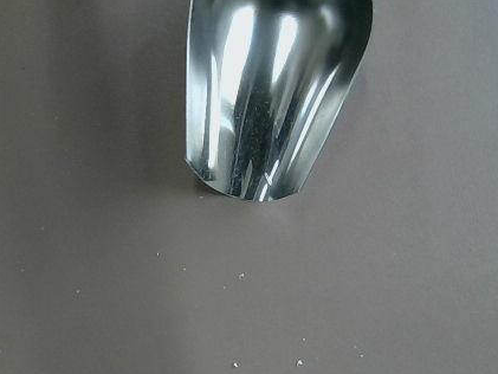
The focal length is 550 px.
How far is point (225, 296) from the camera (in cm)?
33.7
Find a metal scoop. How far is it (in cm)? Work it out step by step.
Location: (280, 27)
Edges: (187, 79), (351, 81)
Size in pixels = sqrt((351 - 187)^2 + (81 - 79)^2) = 164 px
Physical size ≈ 9.3 cm
Depth = focal length * physical size / size in pixels = 550 * 9.3 / 164 = 31.2 cm
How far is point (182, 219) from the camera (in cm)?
33.5
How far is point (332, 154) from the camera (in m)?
0.331
